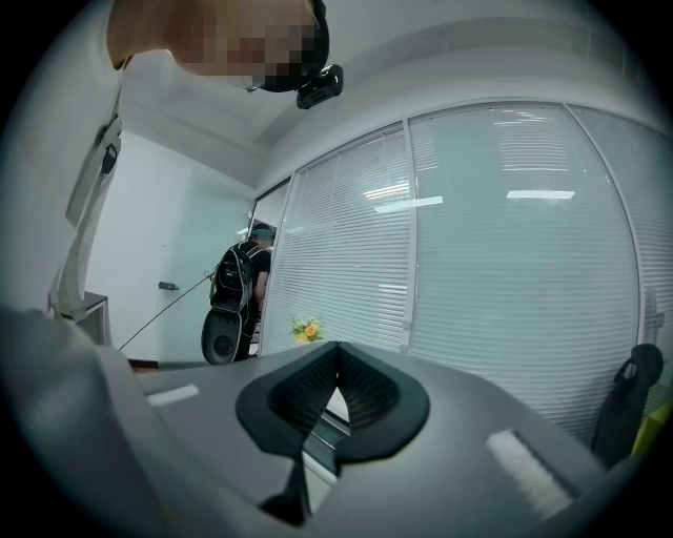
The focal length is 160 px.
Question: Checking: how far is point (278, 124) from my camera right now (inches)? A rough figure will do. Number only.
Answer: 68

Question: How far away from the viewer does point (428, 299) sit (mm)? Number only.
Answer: 545

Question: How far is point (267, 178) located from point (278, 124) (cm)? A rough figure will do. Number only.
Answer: 87

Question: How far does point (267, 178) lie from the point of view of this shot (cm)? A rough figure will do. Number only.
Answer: 181

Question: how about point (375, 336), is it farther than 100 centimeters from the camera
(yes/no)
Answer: No.

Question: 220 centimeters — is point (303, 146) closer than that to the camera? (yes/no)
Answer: Yes.

